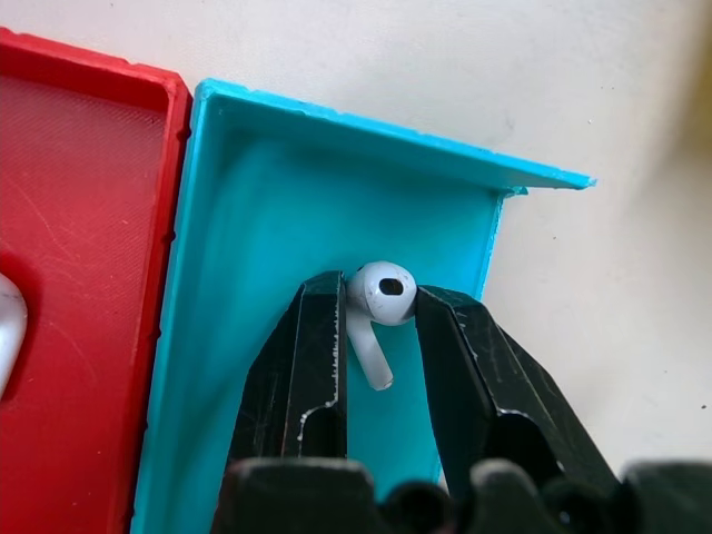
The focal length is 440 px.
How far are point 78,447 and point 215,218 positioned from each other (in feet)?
0.20

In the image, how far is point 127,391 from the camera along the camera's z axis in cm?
9.2

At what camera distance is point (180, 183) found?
7.3cm

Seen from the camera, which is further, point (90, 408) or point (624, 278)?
point (624, 278)

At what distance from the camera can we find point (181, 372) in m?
0.09

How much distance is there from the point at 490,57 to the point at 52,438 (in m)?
0.14

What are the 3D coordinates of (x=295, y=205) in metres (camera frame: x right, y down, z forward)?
(-0.013, -0.014, 0.101)

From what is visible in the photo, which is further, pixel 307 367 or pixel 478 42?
pixel 478 42

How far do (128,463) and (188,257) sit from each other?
4.3 centimetres

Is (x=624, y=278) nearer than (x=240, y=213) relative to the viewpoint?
No

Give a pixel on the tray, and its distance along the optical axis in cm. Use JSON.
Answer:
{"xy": [256, 224], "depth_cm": 10.0}

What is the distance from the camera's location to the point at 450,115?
0.11 metres

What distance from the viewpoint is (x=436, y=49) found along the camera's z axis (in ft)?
0.34

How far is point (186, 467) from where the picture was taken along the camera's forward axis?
103 millimetres

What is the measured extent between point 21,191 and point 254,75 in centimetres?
5.3

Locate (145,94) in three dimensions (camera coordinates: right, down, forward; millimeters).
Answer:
(-36, -30, 76)

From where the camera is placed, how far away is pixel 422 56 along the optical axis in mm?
103

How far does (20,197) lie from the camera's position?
87mm
